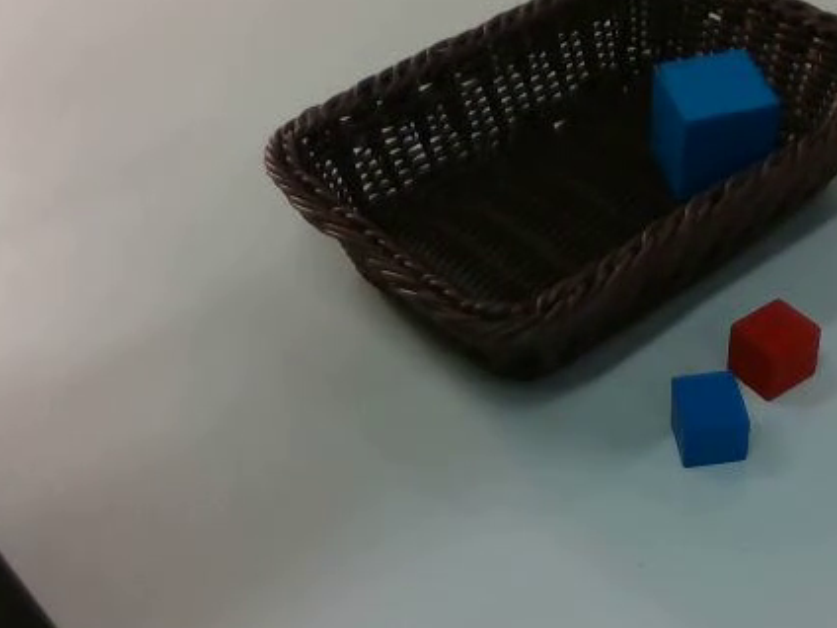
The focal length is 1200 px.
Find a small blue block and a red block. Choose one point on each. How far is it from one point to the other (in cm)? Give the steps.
Small blue block: at (709, 417), depth ≈ 51.0 cm
Red block: at (776, 346), depth ≈ 53.5 cm
Offset in the image plane ≈ 4.6 cm
Depth offset = 53.5 − 51.0 = 2.5 cm
Straight-line distance = √(offset in the image plane² + depth offset²) = √(4.6² + 2.5²) = 5.2 cm
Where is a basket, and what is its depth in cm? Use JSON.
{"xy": [514, 326], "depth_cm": 49.3}
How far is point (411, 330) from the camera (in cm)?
58.6
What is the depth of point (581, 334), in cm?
54.3
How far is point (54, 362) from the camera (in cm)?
57.4
